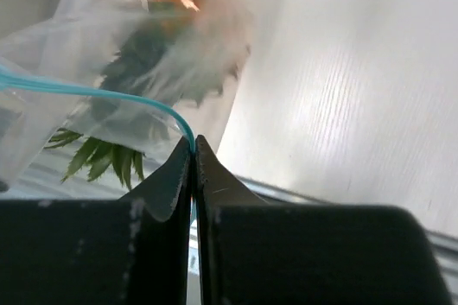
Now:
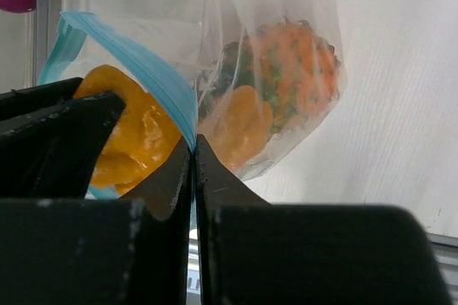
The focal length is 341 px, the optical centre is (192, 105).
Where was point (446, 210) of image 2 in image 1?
[436, 204]
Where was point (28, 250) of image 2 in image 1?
on the gripper
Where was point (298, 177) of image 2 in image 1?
[281, 154]
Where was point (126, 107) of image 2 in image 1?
moved
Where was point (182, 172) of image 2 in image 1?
on the gripper
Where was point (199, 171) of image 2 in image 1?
on the gripper
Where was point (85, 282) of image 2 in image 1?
on the gripper
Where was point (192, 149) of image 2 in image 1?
on the gripper
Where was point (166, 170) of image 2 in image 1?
on the gripper
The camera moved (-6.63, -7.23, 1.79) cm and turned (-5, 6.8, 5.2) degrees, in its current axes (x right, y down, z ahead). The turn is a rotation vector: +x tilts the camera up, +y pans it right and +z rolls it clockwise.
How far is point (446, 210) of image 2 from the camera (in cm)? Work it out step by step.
In image 1: (436, 204)
Lens distortion: too large to triangulate
Depth ~ 40.4 cm
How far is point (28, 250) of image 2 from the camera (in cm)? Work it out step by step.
In image 1: it moves with the camera, so can't triangulate
Depth ~ 3.3 cm
